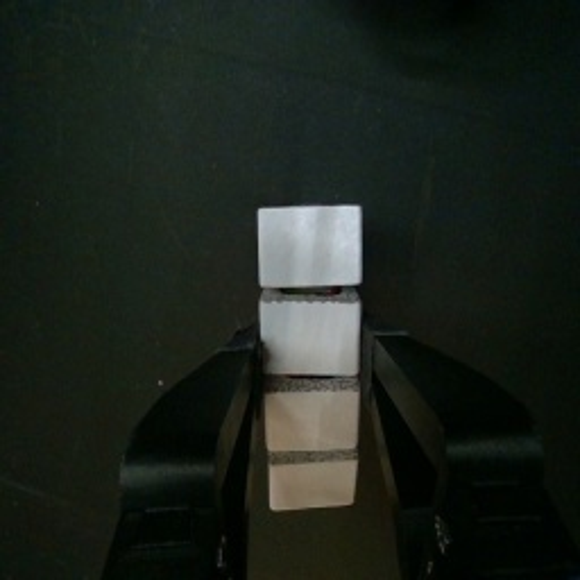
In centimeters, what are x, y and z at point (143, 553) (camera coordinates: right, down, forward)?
(-2.8, 3.7, 6.6)

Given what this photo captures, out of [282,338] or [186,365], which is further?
[186,365]

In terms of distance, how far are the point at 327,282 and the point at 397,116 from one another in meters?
0.077

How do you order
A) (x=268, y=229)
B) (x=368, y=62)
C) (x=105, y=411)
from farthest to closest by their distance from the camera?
(x=105, y=411), (x=368, y=62), (x=268, y=229)

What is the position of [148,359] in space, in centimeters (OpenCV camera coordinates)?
(-8.0, 3.0, 19.8)

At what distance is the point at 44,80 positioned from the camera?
0.184 metres

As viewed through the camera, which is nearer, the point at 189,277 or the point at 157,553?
the point at 157,553

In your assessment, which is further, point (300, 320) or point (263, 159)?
point (263, 159)

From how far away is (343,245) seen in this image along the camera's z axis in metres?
0.120

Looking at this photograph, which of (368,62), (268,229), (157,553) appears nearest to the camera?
(157,553)

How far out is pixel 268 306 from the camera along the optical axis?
0.400ft

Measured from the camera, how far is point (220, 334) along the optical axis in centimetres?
18.8

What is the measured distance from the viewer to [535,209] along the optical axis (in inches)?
6.19

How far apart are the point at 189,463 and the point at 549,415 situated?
6.92 inches

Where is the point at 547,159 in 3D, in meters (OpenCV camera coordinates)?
(0.112, -0.042, 0.154)

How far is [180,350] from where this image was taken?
19.4 cm

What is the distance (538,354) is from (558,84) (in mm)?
90

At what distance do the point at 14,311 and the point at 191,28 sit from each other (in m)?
0.160

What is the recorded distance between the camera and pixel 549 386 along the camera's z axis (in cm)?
16.7

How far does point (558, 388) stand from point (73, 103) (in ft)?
0.864

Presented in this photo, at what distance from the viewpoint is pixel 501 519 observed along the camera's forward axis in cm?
6.8

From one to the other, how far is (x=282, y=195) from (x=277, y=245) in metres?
0.057

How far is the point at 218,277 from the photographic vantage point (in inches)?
7.25
